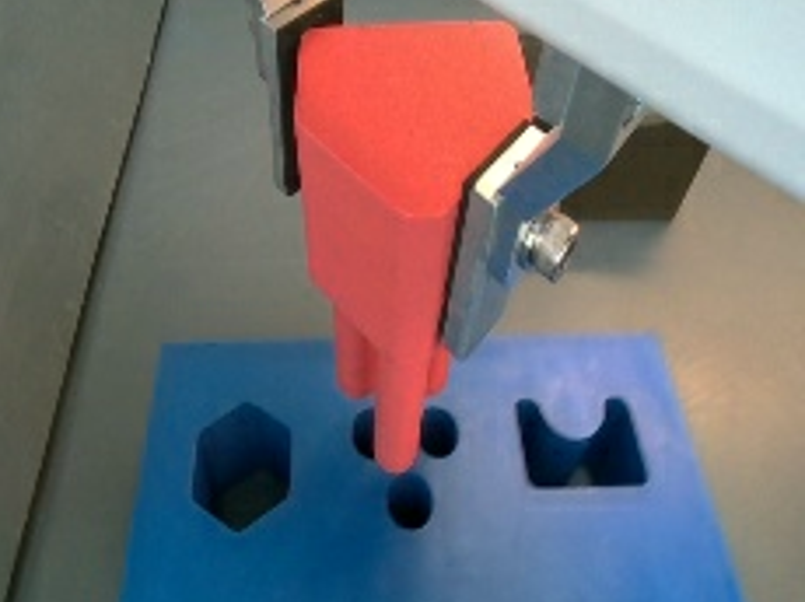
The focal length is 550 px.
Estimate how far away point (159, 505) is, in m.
0.21
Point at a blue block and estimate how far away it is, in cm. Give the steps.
Position in the image: (565, 575)
Endpoints: (131, 563), (726, 563)
Size in pixels = 726 − 131 = 595 px
Real size ≈ 22.5 cm
Depth = focal length × real size / size in pixels = 550 × 22.5 / 595 = 20.8 cm
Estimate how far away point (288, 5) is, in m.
0.14
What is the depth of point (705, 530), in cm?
21.1
